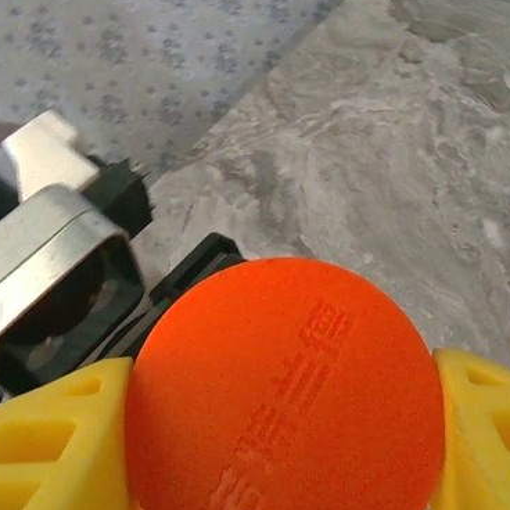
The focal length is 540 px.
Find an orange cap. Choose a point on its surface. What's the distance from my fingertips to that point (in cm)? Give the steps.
Where the fingertips would meet: at (281, 387), depth ≈ 9.3 cm
Orange cap: at (287, 392), depth ≈ 7.6 cm
Ahead = object depth - fingertip depth = 7.6 - 9.3 = -1.7 cm
Right of the fingertips ≈ 0.1 cm
Down from the fingertips ≈ -0.6 cm
Distance = sqrt(ahead^2 + right^2 + down^2) = sqrt((-1.7)^2 + 0.1^2 + (-0.6)^2) = 1.8 cm
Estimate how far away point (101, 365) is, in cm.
8.5
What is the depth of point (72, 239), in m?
0.12
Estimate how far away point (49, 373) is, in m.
0.13
